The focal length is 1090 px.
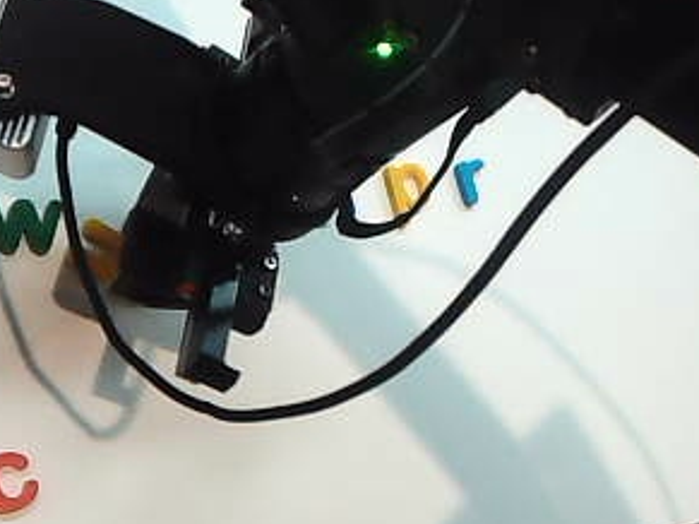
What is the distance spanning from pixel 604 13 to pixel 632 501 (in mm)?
357

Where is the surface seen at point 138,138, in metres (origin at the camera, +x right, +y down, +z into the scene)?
(-0.071, -0.041, 0.366)

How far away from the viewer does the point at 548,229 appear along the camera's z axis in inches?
23.08

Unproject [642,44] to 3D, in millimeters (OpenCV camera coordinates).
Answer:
(69, -51, 261)

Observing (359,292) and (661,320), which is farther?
(661,320)

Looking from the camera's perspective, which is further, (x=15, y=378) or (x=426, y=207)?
(x=426, y=207)

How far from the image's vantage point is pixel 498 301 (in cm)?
55.8

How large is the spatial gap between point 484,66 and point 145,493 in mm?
241

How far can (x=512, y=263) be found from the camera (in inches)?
22.42

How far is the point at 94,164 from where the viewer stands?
0.48 meters

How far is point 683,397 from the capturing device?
0.59 metres

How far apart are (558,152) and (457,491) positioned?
202mm

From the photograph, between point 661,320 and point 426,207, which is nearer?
point 426,207

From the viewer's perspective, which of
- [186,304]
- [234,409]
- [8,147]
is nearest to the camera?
[8,147]

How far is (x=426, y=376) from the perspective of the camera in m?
0.53

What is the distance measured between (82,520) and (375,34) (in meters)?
0.24

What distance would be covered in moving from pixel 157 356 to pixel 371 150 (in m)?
0.17

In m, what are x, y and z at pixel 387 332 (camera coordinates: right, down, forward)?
(0.019, 0.034, 0.523)

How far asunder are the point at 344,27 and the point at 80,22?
0.10 meters

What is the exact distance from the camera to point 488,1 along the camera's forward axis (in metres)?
0.28

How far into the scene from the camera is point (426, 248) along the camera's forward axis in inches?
21.55

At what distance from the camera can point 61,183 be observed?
431 mm

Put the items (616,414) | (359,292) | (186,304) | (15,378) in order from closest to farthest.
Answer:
1. (186,304)
2. (15,378)
3. (359,292)
4. (616,414)
